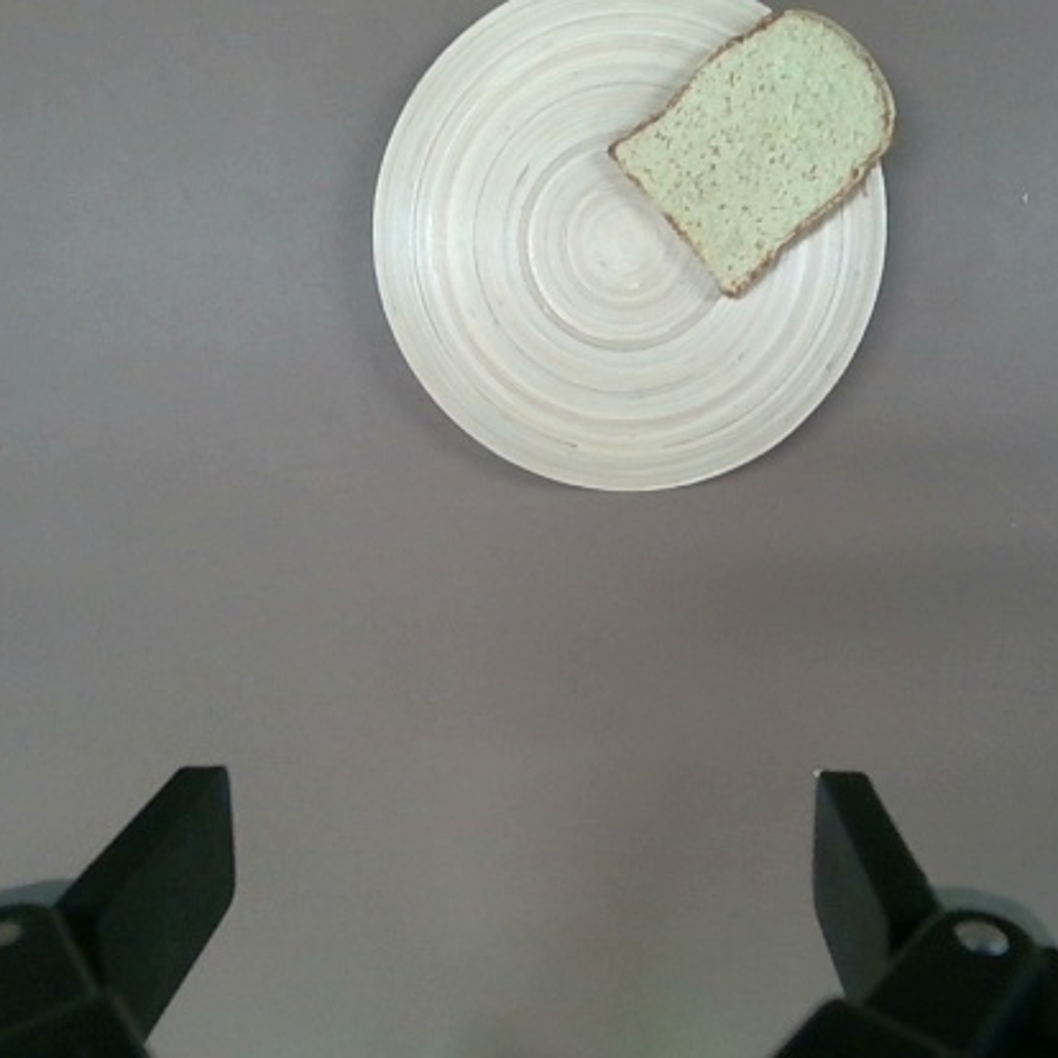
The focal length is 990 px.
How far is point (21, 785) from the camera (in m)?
0.675
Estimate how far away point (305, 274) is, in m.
0.630
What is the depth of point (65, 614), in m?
0.658
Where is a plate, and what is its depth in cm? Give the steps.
Location: (555, 292)
Edges: (473, 23), (767, 451)
Apparent size = √((767 - 473)² + (451 - 23)²) = 519 px
Actual size ≈ 30.6 cm
Distance = focal length × actual size / apparent size = 990 × 30.6 / 519 = 58.4 cm
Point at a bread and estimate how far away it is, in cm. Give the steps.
Location: (762, 144)
Edges: (671, 224), (867, 51)
Apparent size = √((867 - 671)² + (224 - 51)²) = 261 px
Actual size ≈ 14.2 cm
Distance = focal length × actual size / apparent size = 990 × 14.2 / 261 = 53.9 cm
